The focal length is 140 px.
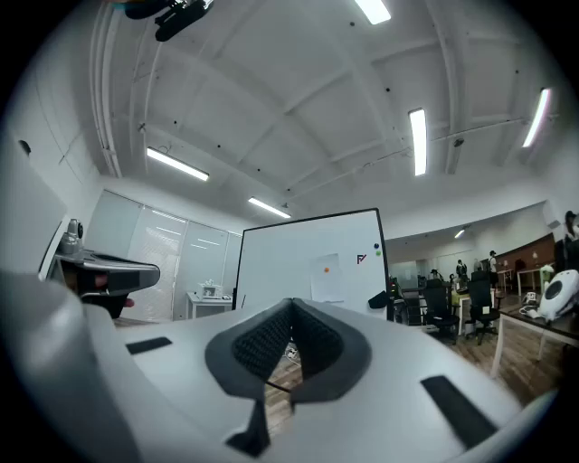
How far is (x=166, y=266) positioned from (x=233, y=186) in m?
2.802

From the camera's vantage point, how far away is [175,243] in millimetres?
2721

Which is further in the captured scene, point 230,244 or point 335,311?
point 230,244

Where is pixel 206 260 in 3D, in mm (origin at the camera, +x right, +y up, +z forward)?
(-2227, -798, 3212)

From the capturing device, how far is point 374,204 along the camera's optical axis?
11.983 feet

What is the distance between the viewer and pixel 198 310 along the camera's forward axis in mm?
2406

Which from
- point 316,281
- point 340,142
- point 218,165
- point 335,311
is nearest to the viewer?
point 335,311

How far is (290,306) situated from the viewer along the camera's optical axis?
0.101m

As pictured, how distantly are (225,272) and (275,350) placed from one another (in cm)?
408.2

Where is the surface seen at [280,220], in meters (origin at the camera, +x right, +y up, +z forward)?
(-0.446, 0.395, 5.196)

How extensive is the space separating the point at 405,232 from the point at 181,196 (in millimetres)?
6007

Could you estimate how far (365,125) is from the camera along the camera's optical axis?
209.0 cm

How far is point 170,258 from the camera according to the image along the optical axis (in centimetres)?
257.9

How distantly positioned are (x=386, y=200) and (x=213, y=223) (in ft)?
16.460

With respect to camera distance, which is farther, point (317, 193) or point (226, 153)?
point (317, 193)

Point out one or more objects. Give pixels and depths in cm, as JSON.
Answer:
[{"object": "paper", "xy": [327, 278], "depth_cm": 87.9}]

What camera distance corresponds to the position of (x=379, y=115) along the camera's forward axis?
5.724 ft

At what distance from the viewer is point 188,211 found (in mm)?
3074
